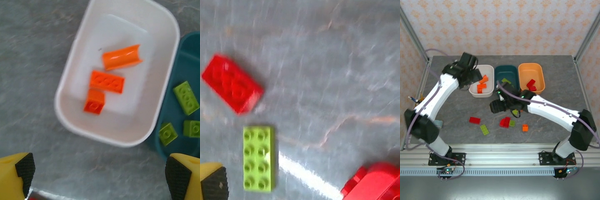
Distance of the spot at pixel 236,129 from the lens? 11.7 inches
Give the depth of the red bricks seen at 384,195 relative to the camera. 8.5 inches
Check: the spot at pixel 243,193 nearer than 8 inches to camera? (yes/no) No
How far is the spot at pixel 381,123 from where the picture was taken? 9.4 inches
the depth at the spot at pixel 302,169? 10.6 inches
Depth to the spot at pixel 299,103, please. 10.6 inches
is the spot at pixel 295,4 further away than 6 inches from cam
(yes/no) Yes
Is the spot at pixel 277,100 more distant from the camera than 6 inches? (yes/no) Yes
